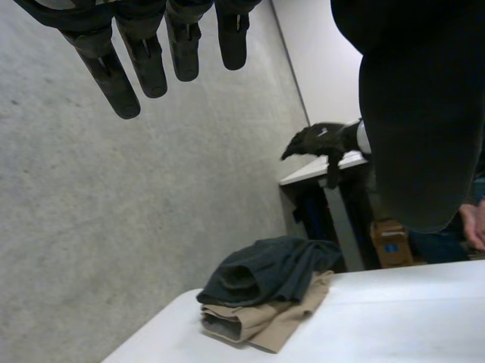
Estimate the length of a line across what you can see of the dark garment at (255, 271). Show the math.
Real size ≈ 25.9 cm
Endpoints: (212, 276), (331, 265)
Size in pixels = sqrt((331 - 212)^2 + (276 - 265)^2) = 120 px
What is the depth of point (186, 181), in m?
1.05
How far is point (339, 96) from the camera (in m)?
2.38
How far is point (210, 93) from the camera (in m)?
1.34
